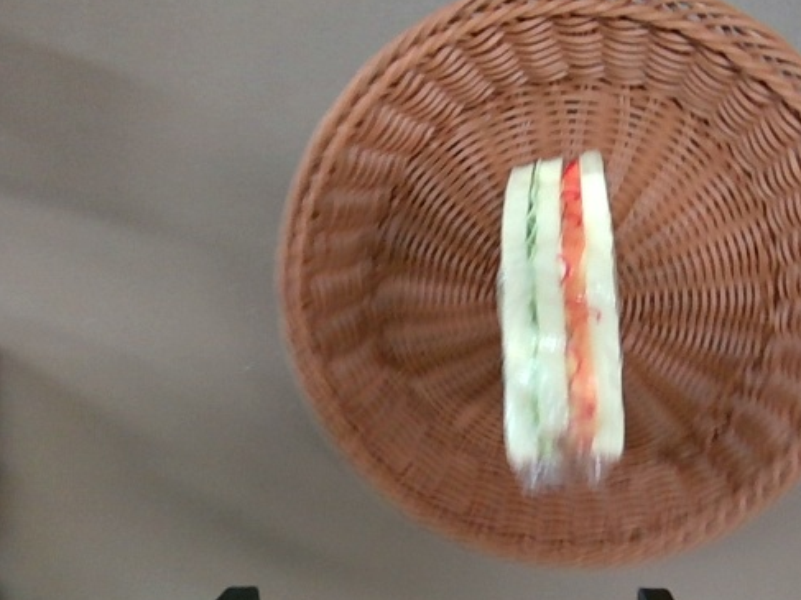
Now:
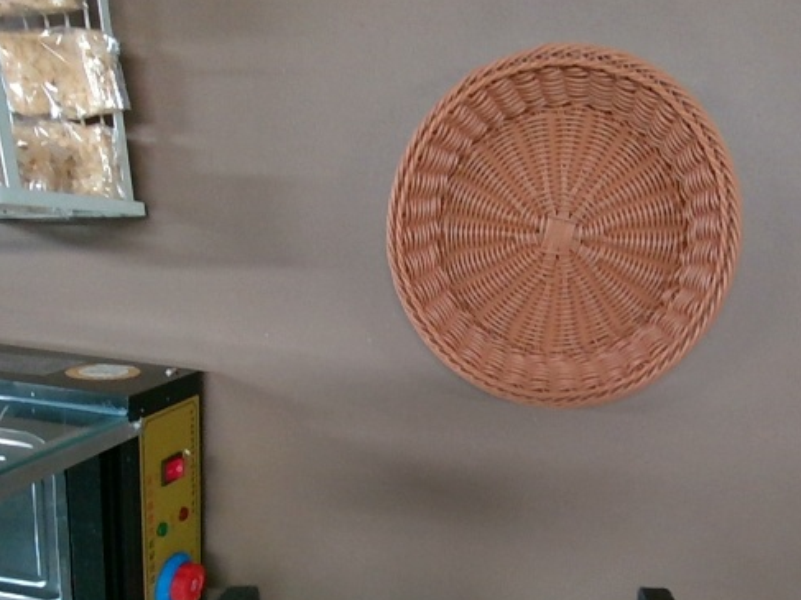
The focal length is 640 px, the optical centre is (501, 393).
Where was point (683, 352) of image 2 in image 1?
[708, 541]
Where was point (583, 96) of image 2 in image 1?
[670, 83]
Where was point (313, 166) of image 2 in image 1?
[189, 74]
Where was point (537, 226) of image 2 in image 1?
hidden
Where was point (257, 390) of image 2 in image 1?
[70, 394]
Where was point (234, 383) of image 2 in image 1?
[31, 372]
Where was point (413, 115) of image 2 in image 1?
[373, 31]
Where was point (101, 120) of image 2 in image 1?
out of view
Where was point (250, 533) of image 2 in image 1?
[47, 570]
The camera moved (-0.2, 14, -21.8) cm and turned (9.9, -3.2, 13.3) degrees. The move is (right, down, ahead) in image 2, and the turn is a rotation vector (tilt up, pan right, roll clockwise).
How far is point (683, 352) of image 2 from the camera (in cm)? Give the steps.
Match in image 1: (708, 541)
Lens distortion: small
With the camera's turn undone = (708, 541) rotated by (-9.9, 3.2, -13.3) degrees = (804, 606)
Parallax in y = 606 - 352 = 254 px
Pixels from centre = 606 - 393 = 213 px
Depth = (focal length * move down - pixels from centre * move ahead) / parallax = (640 * 14 - 213 * (-21.8)) / 254 = (8960 - (-4643.4)) / 254 = 13603.4 / 254 = 53.6 cm
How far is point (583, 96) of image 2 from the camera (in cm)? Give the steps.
Match in image 1: (670, 83)
Lens distortion: small
With the camera's turn undone = (670, 83) rotated by (-9.9, 3.2, -13.3) degrees = (636, 174)
Parallax in y = 174 - 96 = 78 px
Pixels from centre = 174 - 393 = -219 px
Depth = (focal length * move down - pixels from centre * move ahead) / parallax = (640 * 14 - (-219) * (-21.8)) / 78 = (8960 - 4774.2) / 78 = 4185.8 / 78 = 53.7 cm
